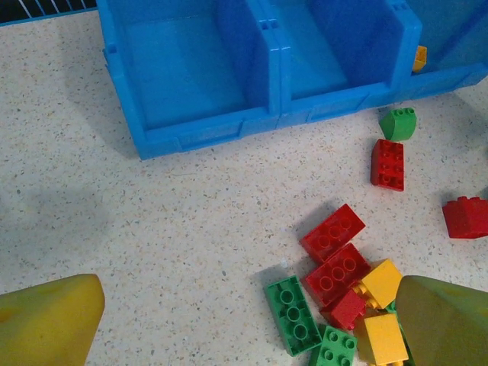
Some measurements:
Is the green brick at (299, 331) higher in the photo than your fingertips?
Nope.

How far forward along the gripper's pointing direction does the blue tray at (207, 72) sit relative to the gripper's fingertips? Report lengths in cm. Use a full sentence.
The gripper's remaining advance to be level with the blue tray at (207, 72) is 34.8 cm.

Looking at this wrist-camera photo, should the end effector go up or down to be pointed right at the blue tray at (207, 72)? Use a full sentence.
From the wrist cam's viewpoint, getting the tool on the blue tray at (207, 72) means going up.

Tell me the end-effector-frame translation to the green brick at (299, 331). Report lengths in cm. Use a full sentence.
You'd move 4.8 cm to the right, 17.7 cm down and 11.6 cm forward.

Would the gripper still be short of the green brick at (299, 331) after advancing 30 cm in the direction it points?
nope

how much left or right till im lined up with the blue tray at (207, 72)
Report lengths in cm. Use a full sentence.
The lateral shift required before the jaws line up with the blue tray at (207, 72) is 5.6 cm to the left.

